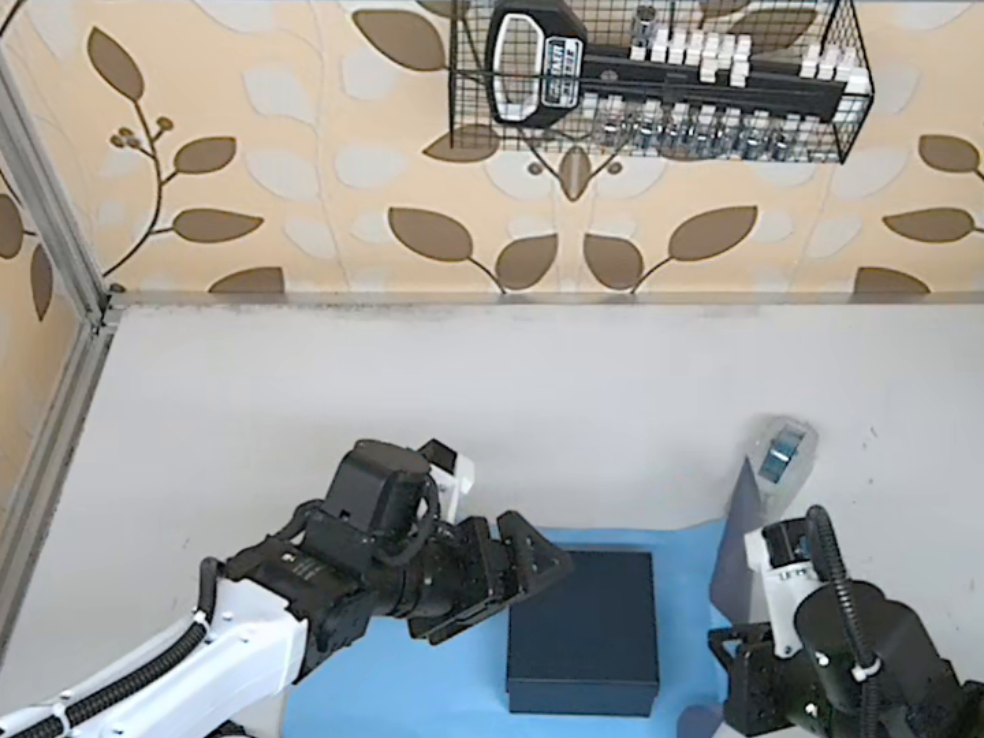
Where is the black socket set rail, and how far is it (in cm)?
(716, 85), 83.0 cm
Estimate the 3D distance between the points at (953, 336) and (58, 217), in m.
1.054
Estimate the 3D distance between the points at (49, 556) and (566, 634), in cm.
53.9
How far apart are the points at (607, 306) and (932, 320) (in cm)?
39.3
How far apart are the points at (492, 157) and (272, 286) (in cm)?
34.2
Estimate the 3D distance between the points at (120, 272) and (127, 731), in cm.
87.7
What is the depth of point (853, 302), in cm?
125.4
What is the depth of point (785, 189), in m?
1.134
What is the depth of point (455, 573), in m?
0.739
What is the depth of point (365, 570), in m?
0.662
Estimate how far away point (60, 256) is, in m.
1.198
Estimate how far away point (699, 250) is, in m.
1.212
